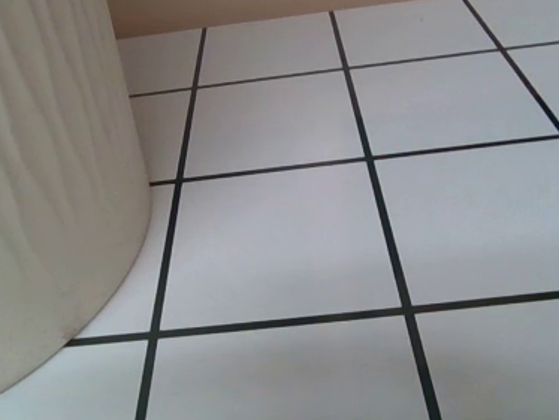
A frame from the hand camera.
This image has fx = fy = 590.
**Is the gap between the camera and pixel [360, 384] smaller than 100 millimetres? Yes or no?**
No.

**Measure the straight-line distance from pixel [105, 189] to pixel [51, 357]. Give it in millimetres.**
70

**Which one is farther, camera-wise: pixel [27, 193] or pixel [51, 357]?**
pixel [51, 357]

